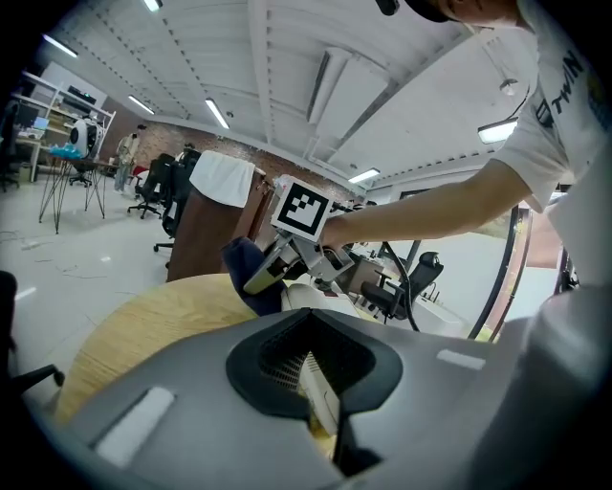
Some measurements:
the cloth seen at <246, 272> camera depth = 21 centimeters
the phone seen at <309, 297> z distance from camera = 21 centimeters
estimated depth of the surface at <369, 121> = 169 centimeters
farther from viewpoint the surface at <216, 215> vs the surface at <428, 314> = the surface at <428, 314>
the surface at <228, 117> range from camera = 267 centimeters
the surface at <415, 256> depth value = 240 centimeters
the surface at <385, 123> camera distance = 174 centimeters
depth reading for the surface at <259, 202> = 89 centimeters
